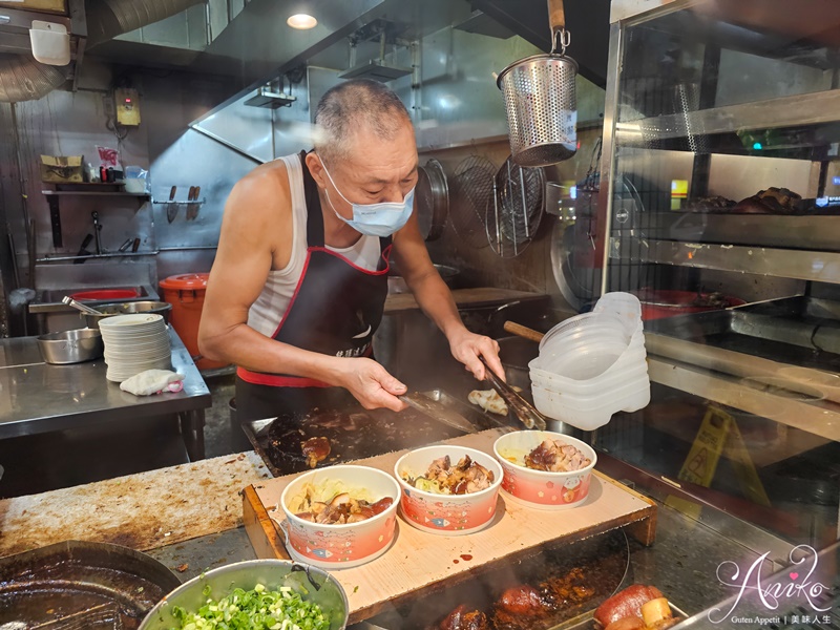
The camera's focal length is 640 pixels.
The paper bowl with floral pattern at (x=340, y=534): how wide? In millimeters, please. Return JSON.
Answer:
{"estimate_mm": 143}
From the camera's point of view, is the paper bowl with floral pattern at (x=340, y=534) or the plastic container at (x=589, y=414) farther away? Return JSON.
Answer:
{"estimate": "plastic container"}
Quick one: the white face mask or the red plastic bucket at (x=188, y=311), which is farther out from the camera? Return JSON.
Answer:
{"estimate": "red plastic bucket"}
